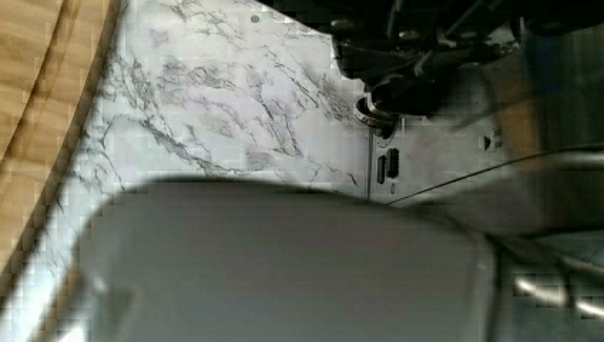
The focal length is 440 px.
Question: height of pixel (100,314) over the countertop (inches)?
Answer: around 8.7 inches

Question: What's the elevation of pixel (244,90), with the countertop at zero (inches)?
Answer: around 0.0 inches

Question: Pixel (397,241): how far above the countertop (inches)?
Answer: around 8.4 inches

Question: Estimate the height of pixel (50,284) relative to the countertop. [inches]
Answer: around 0.0 inches

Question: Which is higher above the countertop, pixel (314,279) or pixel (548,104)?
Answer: pixel (314,279)

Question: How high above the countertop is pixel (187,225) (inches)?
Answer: around 8.7 inches

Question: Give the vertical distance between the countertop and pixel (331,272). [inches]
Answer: around 8.5 inches

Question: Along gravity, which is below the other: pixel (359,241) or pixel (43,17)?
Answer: pixel (43,17)

